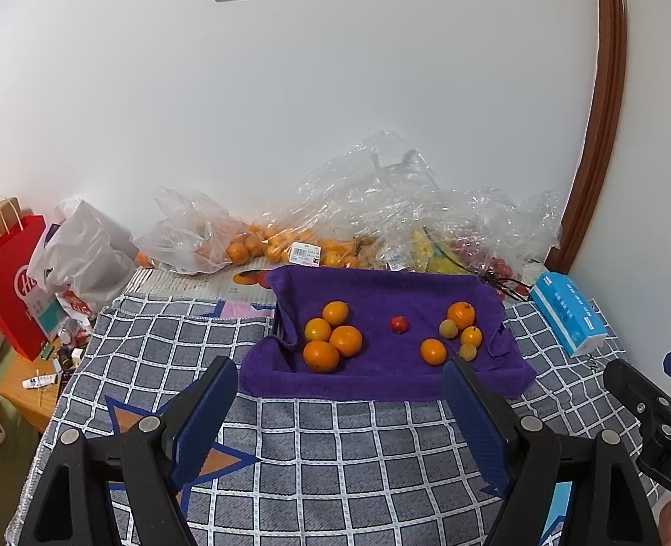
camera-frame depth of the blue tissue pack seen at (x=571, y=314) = 39.0 cm.
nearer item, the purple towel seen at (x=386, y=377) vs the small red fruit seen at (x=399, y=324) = The purple towel.
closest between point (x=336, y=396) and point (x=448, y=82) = Point (x=336, y=396).
